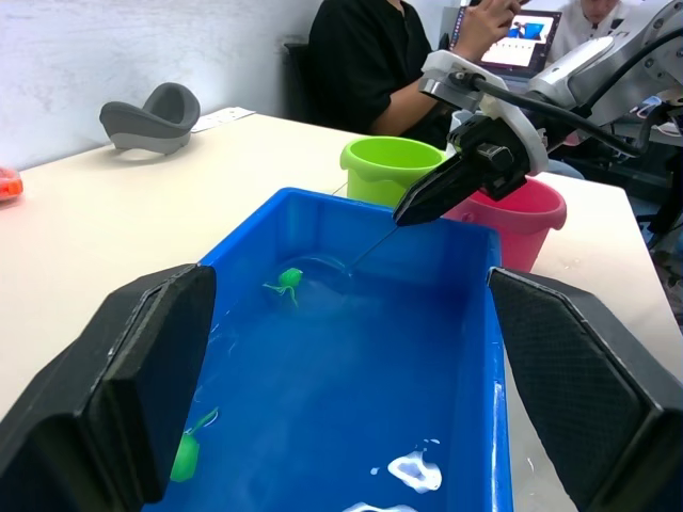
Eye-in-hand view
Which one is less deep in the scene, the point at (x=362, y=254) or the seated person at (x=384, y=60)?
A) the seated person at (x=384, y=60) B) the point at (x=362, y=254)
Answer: B
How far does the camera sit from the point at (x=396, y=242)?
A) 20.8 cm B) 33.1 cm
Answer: B
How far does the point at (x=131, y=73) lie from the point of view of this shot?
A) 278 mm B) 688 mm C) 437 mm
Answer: B
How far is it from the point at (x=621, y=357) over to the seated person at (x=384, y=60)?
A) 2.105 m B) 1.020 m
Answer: B
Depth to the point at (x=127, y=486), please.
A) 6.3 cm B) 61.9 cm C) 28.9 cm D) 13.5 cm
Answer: A
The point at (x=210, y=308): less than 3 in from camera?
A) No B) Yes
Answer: A
